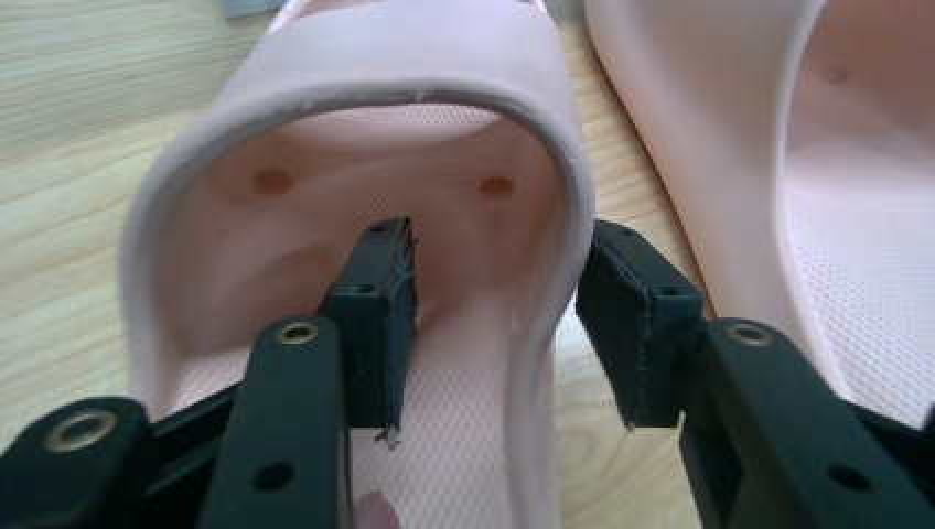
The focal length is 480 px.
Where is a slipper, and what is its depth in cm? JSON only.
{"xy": [459, 148], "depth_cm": 13.3}
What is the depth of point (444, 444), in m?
0.10
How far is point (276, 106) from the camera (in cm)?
7.2
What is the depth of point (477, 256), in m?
0.13
